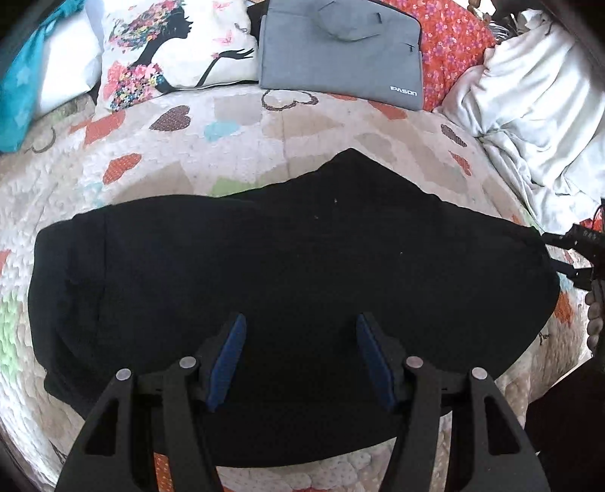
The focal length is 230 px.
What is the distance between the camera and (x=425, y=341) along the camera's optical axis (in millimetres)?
129

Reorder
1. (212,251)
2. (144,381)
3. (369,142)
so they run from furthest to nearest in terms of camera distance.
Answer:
(369,142) → (212,251) → (144,381)

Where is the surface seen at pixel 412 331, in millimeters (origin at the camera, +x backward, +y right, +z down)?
(-131, 71, 49)

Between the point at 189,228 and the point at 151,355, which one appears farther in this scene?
the point at 189,228

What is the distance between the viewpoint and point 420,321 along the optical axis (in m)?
0.135

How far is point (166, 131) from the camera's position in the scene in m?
0.266

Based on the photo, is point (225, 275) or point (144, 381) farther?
point (225, 275)

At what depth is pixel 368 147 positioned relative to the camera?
0.896 ft

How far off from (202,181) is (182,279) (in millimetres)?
130

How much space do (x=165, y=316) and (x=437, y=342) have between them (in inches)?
6.76

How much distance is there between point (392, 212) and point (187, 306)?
16.6cm

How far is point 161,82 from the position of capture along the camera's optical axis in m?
0.285

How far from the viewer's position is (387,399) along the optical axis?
63mm

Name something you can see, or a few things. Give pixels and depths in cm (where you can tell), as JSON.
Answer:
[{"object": "heart-patterned quilt", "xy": [265, 125], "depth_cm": 28.3}, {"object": "printed cushion", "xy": [170, 49]}, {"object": "grey laptop bag", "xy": [340, 57], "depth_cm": 34.2}]

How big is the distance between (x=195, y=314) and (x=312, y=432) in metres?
0.090

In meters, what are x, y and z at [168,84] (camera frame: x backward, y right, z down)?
(-0.297, -0.249, -0.319)

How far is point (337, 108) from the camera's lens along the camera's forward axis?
1.117 ft

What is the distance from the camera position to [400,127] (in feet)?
1.121
